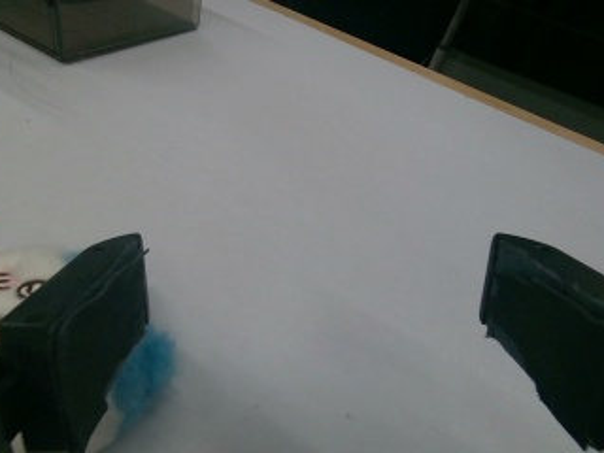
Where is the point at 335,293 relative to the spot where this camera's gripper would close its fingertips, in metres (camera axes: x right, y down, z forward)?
(0.011, 0.021, 0.058)

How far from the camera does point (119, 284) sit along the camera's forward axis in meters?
0.076

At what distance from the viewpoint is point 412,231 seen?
21.6 centimetres

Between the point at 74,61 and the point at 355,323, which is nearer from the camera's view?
the point at 355,323

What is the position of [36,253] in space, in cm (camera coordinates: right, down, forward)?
(-8.0, 0.8, 11.9)

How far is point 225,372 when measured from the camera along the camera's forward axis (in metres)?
0.133

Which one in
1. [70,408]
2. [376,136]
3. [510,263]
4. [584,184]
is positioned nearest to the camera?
[70,408]

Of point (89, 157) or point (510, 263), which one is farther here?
point (89, 157)

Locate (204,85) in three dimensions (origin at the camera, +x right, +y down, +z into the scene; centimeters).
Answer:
(-6.6, -9.5, 27.5)

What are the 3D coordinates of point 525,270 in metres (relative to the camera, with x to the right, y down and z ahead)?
(0.043, 0.009, 0.082)

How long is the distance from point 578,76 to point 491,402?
1626mm

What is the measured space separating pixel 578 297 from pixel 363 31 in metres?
1.816

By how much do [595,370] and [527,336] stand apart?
1.5cm

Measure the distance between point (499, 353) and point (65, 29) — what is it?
285mm

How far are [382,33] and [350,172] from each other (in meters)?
1.600

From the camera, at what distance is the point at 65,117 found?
209 mm

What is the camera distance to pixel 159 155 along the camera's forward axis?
207 mm

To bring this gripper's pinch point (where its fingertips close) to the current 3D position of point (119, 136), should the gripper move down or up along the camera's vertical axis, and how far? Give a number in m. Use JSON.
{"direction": "up", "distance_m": 0.053}

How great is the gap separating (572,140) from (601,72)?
1.298 metres

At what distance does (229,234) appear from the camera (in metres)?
0.178

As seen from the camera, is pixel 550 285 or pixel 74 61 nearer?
pixel 550 285

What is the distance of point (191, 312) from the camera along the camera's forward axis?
145 mm

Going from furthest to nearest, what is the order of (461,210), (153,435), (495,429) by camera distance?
(461,210) > (495,429) > (153,435)

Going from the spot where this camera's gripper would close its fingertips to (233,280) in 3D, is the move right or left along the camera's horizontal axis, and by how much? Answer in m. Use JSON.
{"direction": "left", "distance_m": 0.030}

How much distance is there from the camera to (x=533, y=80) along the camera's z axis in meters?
1.457

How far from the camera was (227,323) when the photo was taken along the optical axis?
0.480 ft

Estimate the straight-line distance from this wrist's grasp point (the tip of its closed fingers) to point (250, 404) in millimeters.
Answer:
55
